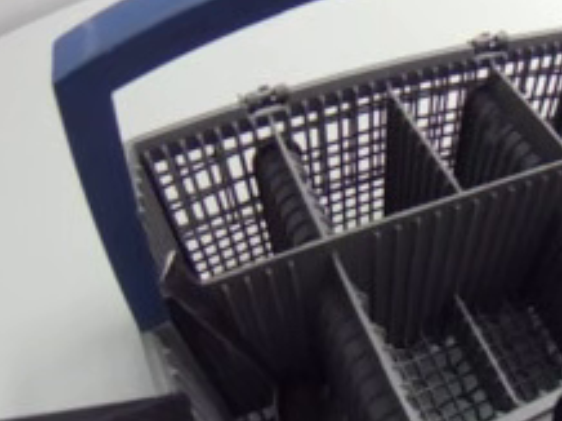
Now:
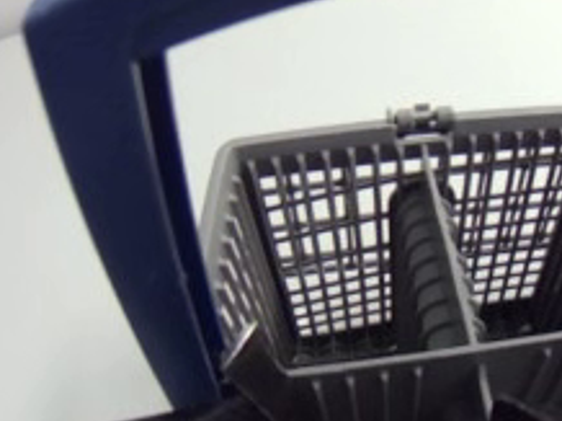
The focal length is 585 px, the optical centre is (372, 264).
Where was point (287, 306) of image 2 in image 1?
[190, 262]
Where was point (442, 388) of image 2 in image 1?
[311, 275]
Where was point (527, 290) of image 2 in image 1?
[377, 214]
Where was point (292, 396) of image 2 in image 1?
[210, 300]
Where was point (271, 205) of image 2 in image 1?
[166, 183]
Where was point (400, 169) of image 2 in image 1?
[256, 136]
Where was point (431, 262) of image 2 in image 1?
[288, 199]
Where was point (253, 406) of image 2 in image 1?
[187, 315]
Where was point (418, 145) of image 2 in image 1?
[265, 116]
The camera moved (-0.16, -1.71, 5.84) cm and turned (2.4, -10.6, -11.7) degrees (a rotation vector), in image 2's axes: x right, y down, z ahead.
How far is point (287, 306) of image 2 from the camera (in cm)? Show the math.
In image 1: (190, 262)
Lens distortion: too large to triangulate
Estimated depth: about 20.8 cm
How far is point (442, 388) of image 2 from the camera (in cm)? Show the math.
In image 1: (311, 275)
Lens distortion: small
With the camera's turn undone = (311, 275) rotated by (-2.4, 10.6, 11.7) degrees = (415, 298)
Shift in y = 298 - 388 = -90 px
Pixels from centre = 298 - 264 = 34 px
Depth = (focal length * move down - pixels from centre * move ahead) / shift = (585 * (-1.71) - 34 * 5.84) / (-90) = (-1000.35 - 198.56) / (-90) = -1198.91 / (-90) = 13.3 cm
